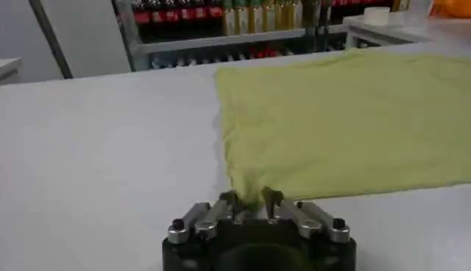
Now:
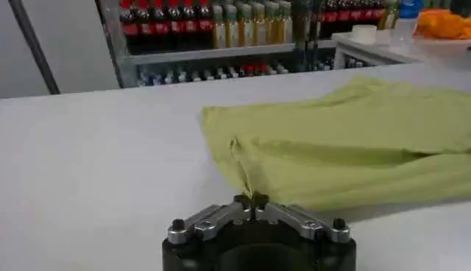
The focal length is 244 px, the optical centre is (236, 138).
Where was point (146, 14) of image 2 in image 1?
[156, 2]
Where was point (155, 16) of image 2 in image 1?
[166, 4]
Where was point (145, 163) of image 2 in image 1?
[160, 133]
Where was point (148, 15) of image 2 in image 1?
[159, 3]
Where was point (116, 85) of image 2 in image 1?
[129, 71]
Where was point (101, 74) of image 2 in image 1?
[114, 64]
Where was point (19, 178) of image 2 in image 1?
[48, 146]
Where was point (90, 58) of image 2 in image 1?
[104, 49]
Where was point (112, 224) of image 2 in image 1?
[132, 181]
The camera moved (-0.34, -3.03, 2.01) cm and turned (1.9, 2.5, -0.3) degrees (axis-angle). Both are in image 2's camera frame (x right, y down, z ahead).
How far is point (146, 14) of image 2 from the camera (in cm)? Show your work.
Same point in image 1: (156, 2)
Lens distortion: small
Without the rotation = (156, 2) rotated by (-1.9, -2.5, 0.3) degrees = (146, 10)
Parallax in y = 10 − 14 = -4 px, too small to triangulate
Depth ≈ 115.3 cm
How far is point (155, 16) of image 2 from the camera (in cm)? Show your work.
Same point in image 1: (166, 4)
Lens distortion: small
Without the rotation = (166, 4) rotated by (-1.9, -2.5, 0.3) degrees = (156, 12)
Parallax in y = 12 − 16 = -4 px, too small to triangulate
Depth ≈ 115.7 cm
